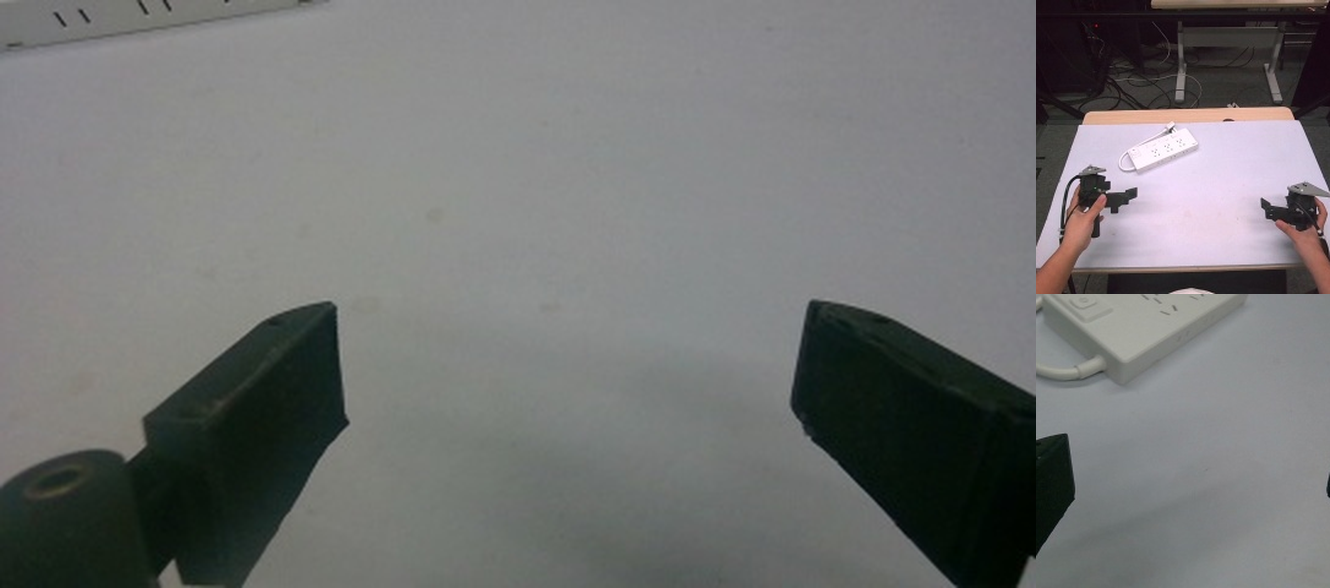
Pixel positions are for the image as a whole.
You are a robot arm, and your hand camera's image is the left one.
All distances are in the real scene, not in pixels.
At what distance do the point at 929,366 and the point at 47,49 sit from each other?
0.410m

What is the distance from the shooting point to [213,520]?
6.2cm

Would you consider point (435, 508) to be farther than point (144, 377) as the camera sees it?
No

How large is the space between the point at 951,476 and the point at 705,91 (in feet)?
0.618

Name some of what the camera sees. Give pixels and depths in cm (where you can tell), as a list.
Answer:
- strip (148, 20)
- pale desk (551, 185): 19.3 cm

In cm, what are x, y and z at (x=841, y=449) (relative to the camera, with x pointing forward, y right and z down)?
(8.4, 5.2, 2.5)

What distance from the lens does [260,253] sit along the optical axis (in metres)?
0.184

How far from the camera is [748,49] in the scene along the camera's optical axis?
235mm

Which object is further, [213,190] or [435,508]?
[213,190]

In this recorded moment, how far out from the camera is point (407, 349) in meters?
0.156

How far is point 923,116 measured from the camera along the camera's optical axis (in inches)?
7.84

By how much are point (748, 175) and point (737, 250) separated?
0.122ft

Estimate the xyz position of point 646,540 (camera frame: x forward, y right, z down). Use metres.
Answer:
(0.119, 0.029, 0.056)

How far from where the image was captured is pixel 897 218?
0.170 m

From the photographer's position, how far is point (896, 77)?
21.5 centimetres

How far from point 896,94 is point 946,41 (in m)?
0.051

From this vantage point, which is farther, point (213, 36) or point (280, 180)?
point (213, 36)

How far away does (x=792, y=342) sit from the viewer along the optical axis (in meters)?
0.146
